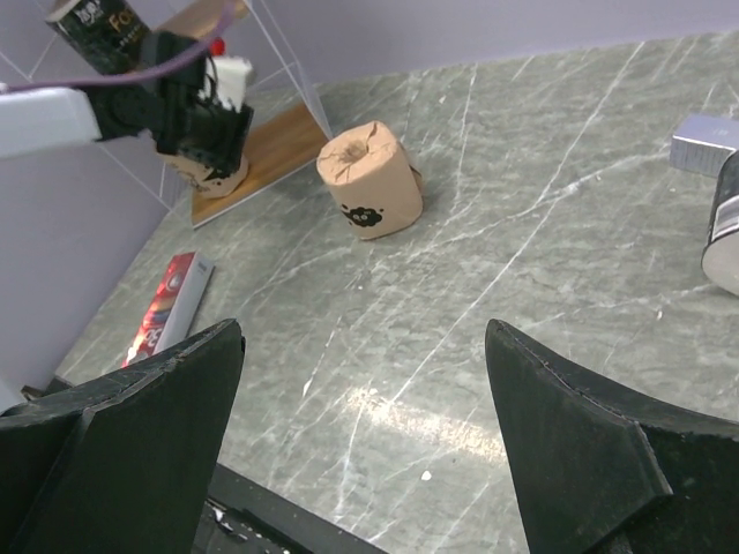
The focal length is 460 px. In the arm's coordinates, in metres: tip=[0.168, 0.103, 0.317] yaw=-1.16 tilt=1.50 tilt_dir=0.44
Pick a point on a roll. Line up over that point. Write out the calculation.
Roll: at (367, 173)
Where the gripper would land: (526, 493)
Offset right in the image ~ -0.106 m
Offset up in the image ~ 0.331 m
Image right, in the arm's axes = (cos(yaw), sin(yaw)) = (cos(-1.16), sin(-1.16)) = (0.399, -0.917)
Image up, in the arm's axes = (-sin(yaw), cos(yaw)) = (0.917, 0.399)
Move = offset right * image right + offset up * image up = -0.106 * (0.399, -0.917) + 0.331 * (0.917, 0.399) = (0.261, 0.229) m
New position = tip + move = (0.168, 0.103) + (0.261, 0.229) = (0.429, 0.332) m
Distance to move = sqrt(0.261**2 + 0.229**2) = 0.347 m
Lined up to begin with (within 0.02 m)? 0.347 >= 0.02, so no
